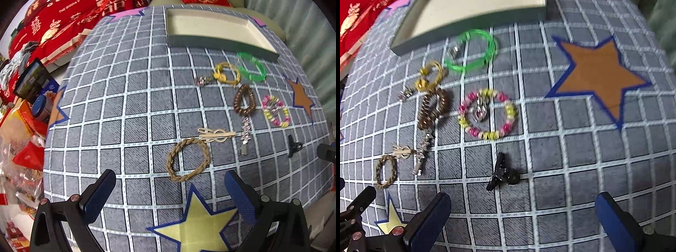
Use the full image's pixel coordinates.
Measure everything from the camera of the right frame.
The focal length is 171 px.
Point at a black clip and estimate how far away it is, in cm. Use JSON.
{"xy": [503, 172], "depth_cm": 17.3}
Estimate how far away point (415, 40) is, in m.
0.211
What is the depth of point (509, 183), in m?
0.178
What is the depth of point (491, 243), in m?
0.178
